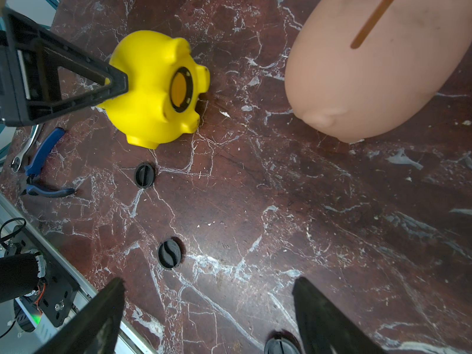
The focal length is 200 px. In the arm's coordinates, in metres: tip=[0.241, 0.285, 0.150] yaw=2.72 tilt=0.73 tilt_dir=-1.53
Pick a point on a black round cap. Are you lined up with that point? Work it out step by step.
Black round cap: pixel (170, 250)
Spot straight below the gripper: (254, 245)
Gap right in the picture ≈ -0.111 m
Gap up in the picture ≈ -0.012 m
Picture right, in the arm's axes = (cos(yaw), sin(yaw)) = (cos(2.72), sin(2.72)) = (-0.912, 0.409)
Picture up, in the arm's axes = (-sin(yaw), cos(yaw)) = (-0.409, -0.912)
Move = gap right × picture right + gap up × picture up = -0.111 × (-0.912, 0.409) + (-0.012) × (-0.409, -0.912) = (0.106, -0.034) m
New position = tip + move = (0.241, 0.285) + (0.106, -0.034) = (0.347, 0.251) m
Length of the move = √(0.106² + (-0.034)²) = 0.111 m
Lined up (within 0.02 m)? 0.111 ≥ 0.02, so no
